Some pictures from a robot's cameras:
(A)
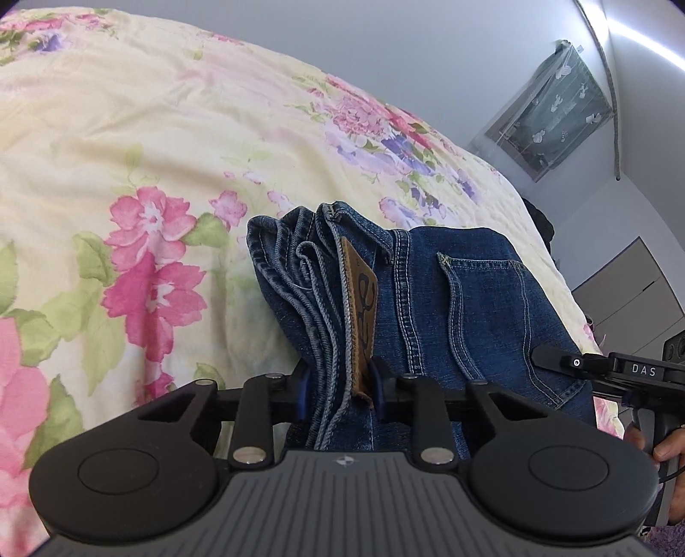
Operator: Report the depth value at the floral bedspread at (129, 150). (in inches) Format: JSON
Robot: {"result_in": 8.1}
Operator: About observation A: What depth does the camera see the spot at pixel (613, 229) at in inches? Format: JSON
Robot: {"result_in": 87.8}
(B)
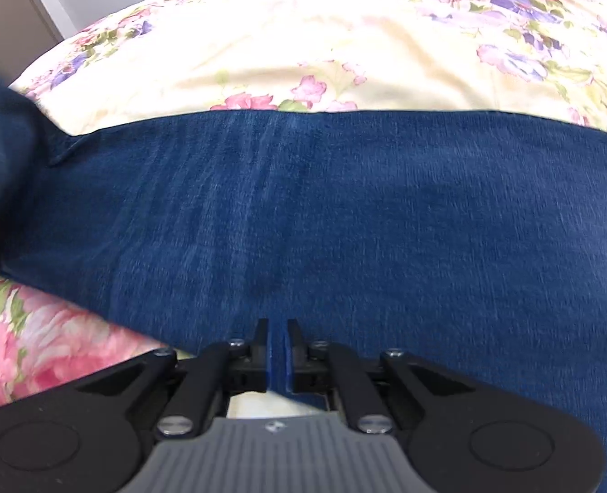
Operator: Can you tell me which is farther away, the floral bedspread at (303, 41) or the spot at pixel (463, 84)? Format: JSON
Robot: {"result": "floral bedspread at (303, 41)"}
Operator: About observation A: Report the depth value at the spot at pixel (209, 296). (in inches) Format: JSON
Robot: {"result_in": 7.6}
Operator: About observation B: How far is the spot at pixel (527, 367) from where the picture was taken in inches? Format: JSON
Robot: {"result_in": 4.7}
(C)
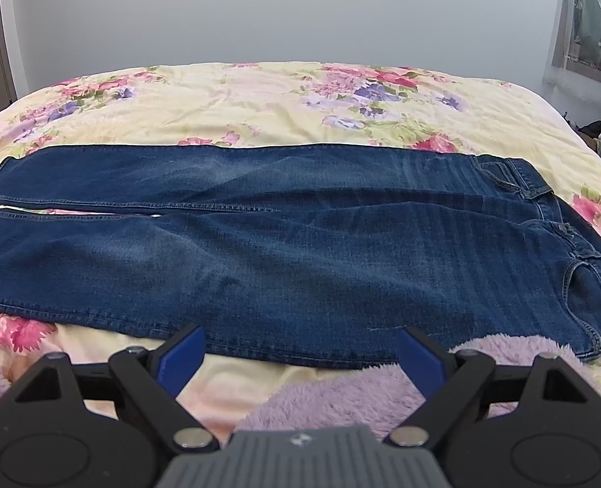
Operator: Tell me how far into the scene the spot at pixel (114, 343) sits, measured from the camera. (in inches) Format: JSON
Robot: {"result_in": 12.4}
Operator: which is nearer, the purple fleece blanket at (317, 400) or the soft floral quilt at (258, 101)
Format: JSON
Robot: {"result": "purple fleece blanket"}
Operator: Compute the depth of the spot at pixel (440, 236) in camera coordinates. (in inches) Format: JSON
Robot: {"result_in": 15.2}
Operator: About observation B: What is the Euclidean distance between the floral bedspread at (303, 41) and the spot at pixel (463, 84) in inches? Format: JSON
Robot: {"result_in": 6.5}
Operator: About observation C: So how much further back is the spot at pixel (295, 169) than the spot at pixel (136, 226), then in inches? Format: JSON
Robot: {"result_in": 5.7}
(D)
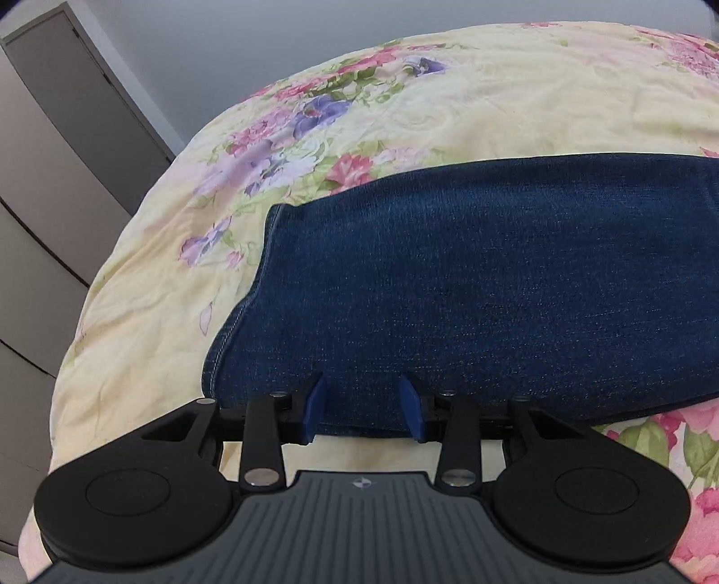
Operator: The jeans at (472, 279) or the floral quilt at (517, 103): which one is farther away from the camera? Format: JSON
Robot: {"result": "floral quilt"}
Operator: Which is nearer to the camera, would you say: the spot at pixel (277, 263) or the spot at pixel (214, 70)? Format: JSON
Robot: {"result": "spot at pixel (277, 263)"}
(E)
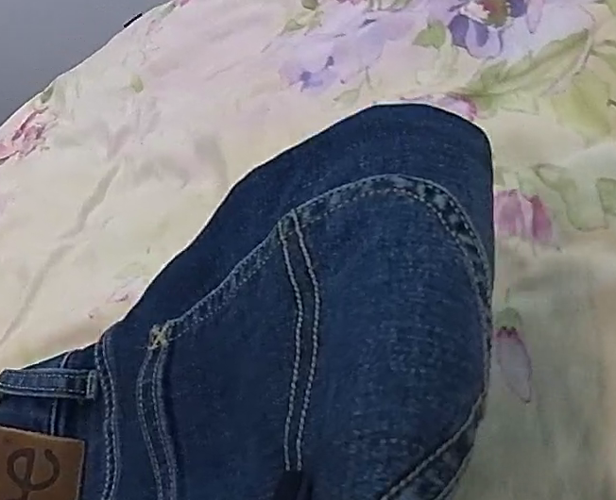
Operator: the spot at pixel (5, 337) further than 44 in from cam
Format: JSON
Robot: {"result": false}
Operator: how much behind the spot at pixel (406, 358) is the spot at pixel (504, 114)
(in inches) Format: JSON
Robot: {"result_in": 6.5}
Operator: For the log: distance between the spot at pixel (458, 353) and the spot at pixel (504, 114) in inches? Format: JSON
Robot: {"result_in": 7.5}
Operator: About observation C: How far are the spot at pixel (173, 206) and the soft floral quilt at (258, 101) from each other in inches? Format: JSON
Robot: {"result_in": 15.6}
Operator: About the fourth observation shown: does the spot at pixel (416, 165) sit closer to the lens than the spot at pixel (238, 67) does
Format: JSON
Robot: {"result": true}
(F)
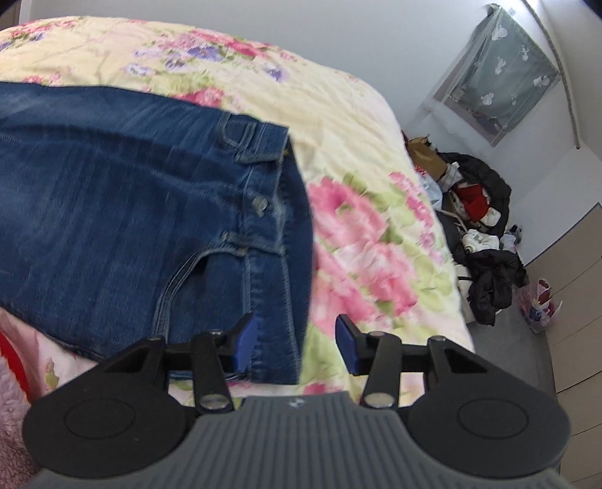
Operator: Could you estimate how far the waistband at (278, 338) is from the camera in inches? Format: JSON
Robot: {"result_in": 8.9}
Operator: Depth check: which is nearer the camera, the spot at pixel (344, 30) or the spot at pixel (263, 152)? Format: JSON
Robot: {"result": "spot at pixel (263, 152)"}
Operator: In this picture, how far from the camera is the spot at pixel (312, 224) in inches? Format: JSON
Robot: {"result_in": 12.9}
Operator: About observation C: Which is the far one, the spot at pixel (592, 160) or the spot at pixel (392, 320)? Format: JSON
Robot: {"result": "spot at pixel (592, 160)"}
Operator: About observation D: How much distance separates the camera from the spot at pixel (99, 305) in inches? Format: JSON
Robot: {"result_in": 11.9}
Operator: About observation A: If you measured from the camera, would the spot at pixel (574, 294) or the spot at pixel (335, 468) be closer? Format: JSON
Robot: {"result": "spot at pixel (335, 468)"}
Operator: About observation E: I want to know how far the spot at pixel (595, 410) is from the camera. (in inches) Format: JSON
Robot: {"result_in": 7.7}
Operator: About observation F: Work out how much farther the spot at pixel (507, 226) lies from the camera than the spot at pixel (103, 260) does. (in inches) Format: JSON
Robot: {"result_in": 79.2}
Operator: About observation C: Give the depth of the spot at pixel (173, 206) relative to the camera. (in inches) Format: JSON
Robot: {"result_in": 18.5}
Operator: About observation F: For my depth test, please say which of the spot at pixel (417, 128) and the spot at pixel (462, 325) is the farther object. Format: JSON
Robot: {"result": "spot at pixel (417, 128)"}
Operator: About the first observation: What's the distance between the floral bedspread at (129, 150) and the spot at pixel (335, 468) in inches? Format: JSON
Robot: {"result_in": 10.9}
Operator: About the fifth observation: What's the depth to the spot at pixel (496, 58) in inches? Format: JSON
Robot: {"result_in": 12.7}
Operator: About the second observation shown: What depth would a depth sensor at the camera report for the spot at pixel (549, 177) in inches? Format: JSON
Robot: {"result_in": 6.7}
